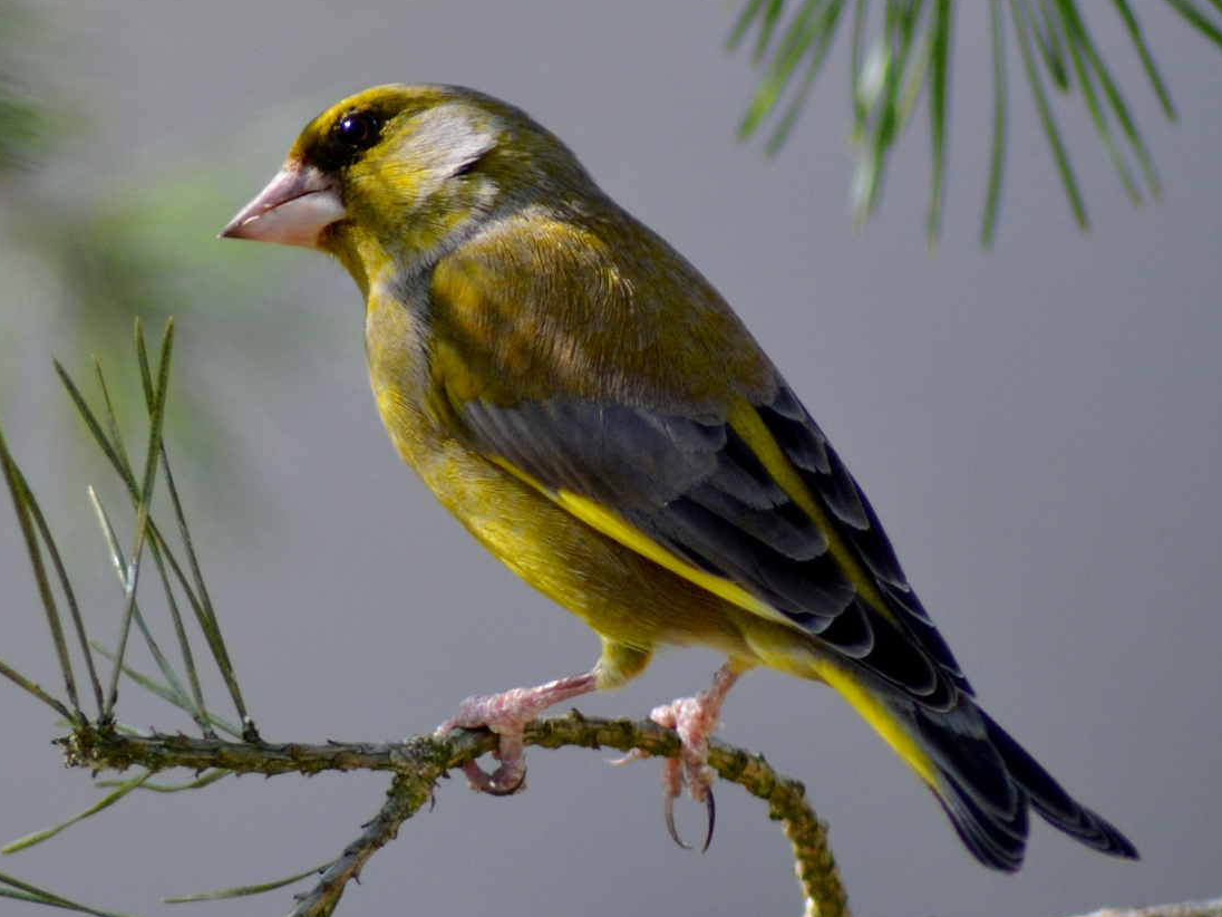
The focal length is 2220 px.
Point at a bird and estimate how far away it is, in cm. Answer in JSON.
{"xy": [627, 445], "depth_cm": 28.3}
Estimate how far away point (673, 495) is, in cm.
28.0
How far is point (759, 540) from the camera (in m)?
0.275
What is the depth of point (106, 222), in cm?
35.7
